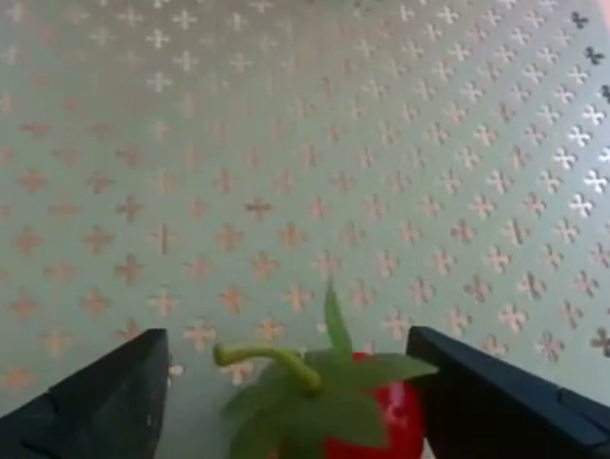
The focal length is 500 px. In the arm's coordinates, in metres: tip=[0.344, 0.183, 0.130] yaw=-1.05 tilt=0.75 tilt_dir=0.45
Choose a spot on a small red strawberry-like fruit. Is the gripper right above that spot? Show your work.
Small red strawberry-like fruit: pixel (354, 444)
Going straight down, the gripper lands at: (299, 355)
Offset right in the picture ~ 0.006 m
Offset up in the picture ~ -0.020 m
Picture right, in the arm's axes = (cos(yaw), sin(yaw)) = (cos(-1.05), sin(-1.05)) = (0.498, -0.867)
Picture up, in the arm's axes = (-sin(yaw), cos(yaw)) = (0.867, 0.498)
Move = offset right * picture right + offset up * picture up = 0.006 * (0.498, -0.867) + (-0.020) * (0.867, 0.498) = (-0.014, -0.015) m
Target = tip + move = (0.344, 0.183) + (-0.014, -0.015) = (0.330, 0.168) m
Distance to move = sqrt((-0.014)**2 + (-0.015)**2) = 0.021 m
Lined up (within 0.02 m)? 0.021 >= 0.02, so no
